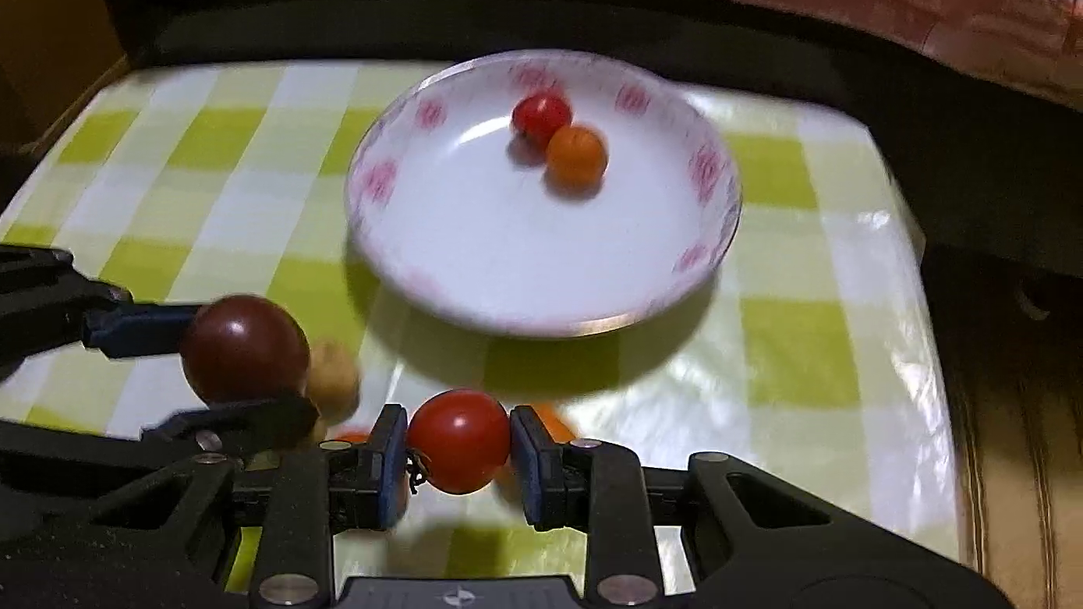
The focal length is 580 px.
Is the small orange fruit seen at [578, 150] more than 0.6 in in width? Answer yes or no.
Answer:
yes
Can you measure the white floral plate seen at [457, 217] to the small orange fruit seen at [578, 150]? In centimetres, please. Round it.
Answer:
They're about 7 cm apart.
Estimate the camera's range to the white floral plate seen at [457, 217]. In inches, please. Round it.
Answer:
It's about 11 in away.
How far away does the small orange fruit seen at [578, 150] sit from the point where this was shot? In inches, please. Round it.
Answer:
11 in or so.
